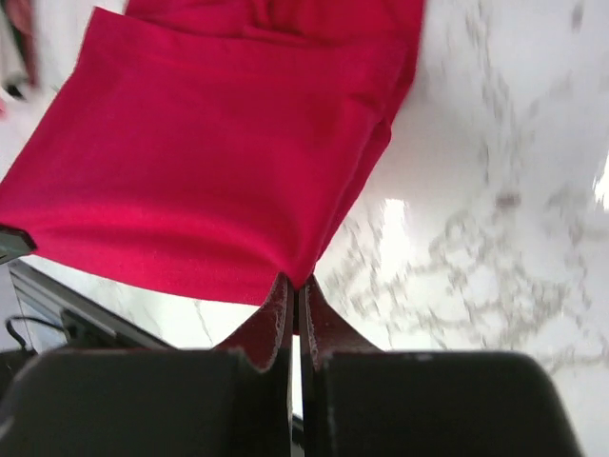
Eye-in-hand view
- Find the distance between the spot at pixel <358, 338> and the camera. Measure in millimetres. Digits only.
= 84
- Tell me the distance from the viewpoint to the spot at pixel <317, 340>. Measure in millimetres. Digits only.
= 82
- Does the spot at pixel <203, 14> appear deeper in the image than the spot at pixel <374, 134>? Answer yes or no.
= Yes.
